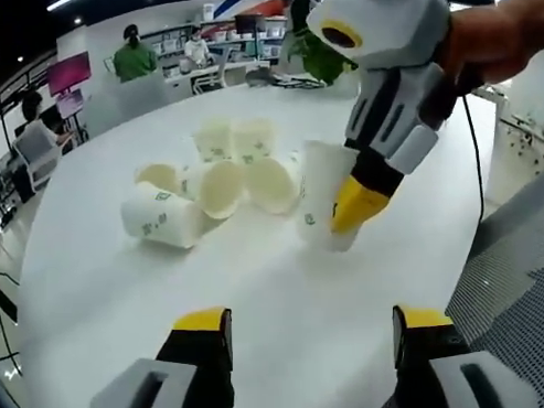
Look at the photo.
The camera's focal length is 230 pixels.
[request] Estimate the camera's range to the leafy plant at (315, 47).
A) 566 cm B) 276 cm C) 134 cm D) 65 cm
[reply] D
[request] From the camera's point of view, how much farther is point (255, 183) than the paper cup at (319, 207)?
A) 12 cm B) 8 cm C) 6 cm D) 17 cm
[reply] A
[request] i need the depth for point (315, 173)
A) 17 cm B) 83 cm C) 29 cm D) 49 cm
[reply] A
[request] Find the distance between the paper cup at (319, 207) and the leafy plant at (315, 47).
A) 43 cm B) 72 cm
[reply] B
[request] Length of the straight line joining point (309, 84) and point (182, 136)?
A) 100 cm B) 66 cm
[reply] B
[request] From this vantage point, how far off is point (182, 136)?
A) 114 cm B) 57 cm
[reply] B
